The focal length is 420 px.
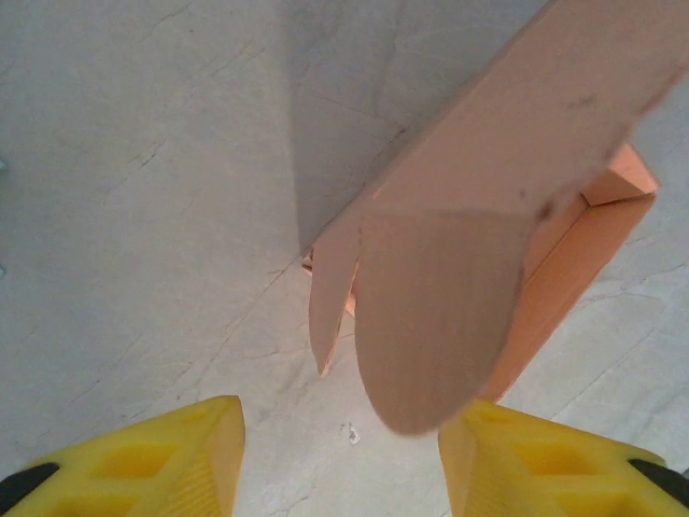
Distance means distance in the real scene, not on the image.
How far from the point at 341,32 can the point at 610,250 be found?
0.175 m

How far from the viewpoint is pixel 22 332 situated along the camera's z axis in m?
0.182

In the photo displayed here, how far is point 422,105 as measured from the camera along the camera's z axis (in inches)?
8.83

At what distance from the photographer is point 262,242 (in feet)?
0.674

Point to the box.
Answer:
[431,324]

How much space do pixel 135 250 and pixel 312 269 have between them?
8.2 centimetres

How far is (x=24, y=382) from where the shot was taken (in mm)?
182

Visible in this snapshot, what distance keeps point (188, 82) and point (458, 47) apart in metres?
0.143

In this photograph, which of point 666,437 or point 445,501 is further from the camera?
point 666,437

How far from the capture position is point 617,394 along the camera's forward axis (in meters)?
0.257

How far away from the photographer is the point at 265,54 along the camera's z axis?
8.05 inches

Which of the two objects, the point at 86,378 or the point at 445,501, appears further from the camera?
the point at 445,501

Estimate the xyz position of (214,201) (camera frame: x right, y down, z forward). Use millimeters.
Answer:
(-59, -27, 200)

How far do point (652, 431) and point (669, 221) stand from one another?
0.437 ft

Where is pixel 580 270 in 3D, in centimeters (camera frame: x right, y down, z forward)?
(12.5, 0.6, 21.6)

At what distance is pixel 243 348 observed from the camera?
204mm

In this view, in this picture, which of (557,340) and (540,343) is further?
(557,340)

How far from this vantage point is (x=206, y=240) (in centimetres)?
19.9
